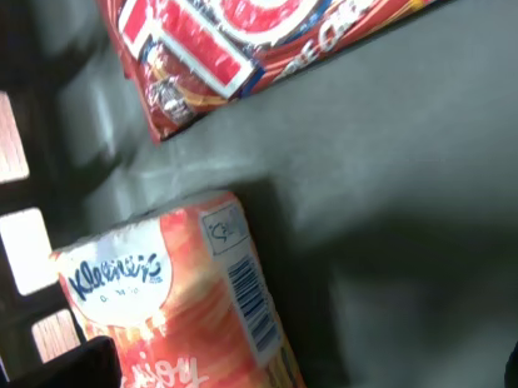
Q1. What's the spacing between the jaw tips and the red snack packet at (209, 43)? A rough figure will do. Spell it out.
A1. Eight centimetres

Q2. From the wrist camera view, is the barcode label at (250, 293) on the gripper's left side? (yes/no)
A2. Yes

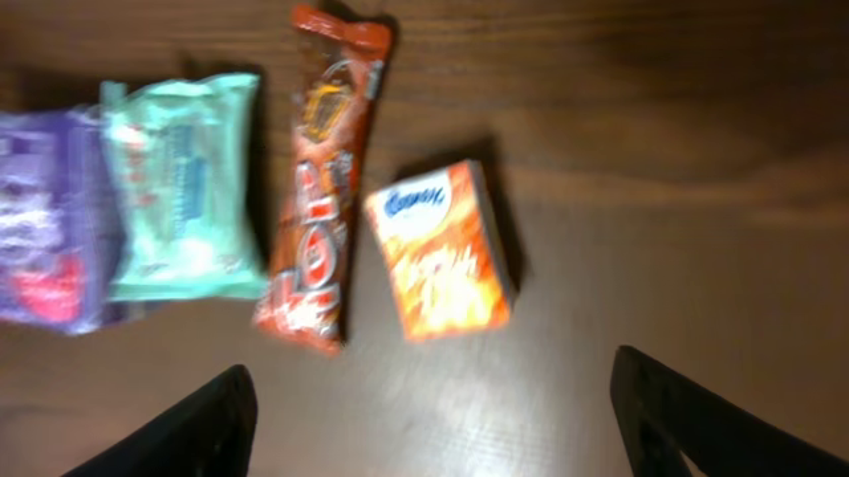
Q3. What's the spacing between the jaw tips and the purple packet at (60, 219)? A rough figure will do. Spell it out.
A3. Twenty-three centimetres

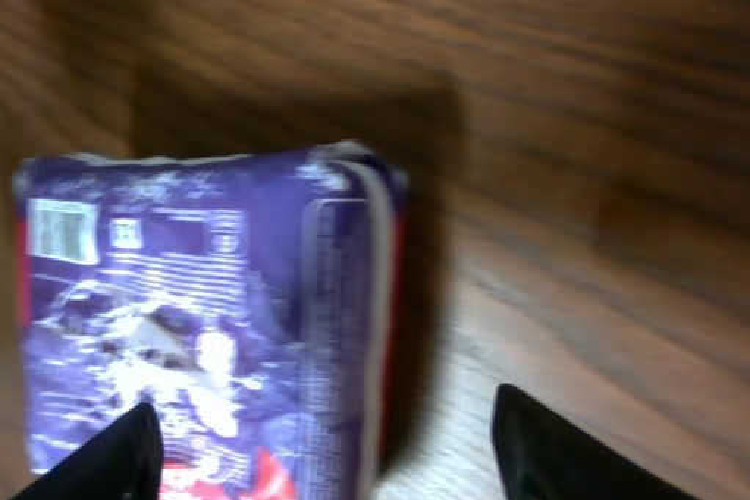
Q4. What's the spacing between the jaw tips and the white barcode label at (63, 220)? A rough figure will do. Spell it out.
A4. Ten centimetres

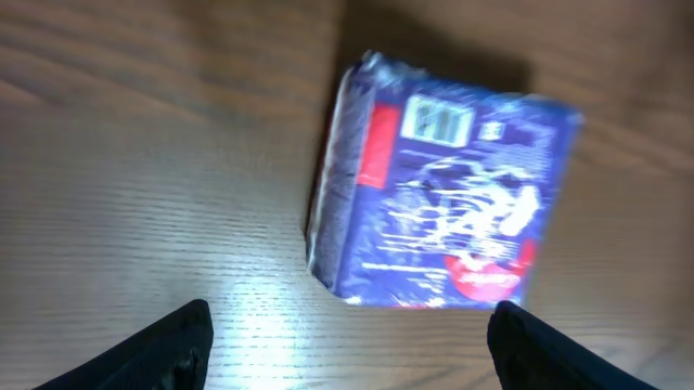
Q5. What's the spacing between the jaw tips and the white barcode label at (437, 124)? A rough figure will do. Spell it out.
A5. Eleven centimetres

